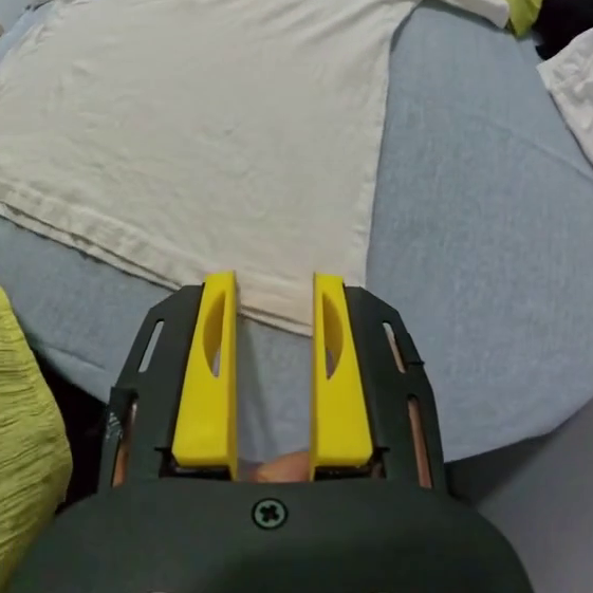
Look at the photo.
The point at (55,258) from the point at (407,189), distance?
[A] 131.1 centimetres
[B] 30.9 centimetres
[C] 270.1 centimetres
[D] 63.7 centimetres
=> [B]
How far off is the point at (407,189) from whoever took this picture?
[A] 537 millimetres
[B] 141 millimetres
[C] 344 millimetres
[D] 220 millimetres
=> [D]
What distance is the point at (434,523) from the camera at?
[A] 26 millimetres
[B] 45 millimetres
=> [B]
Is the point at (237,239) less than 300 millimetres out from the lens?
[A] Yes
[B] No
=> [A]
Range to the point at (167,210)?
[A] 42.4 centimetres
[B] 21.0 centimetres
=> [B]
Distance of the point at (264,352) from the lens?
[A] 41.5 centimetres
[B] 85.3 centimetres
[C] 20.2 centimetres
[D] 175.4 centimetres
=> [C]
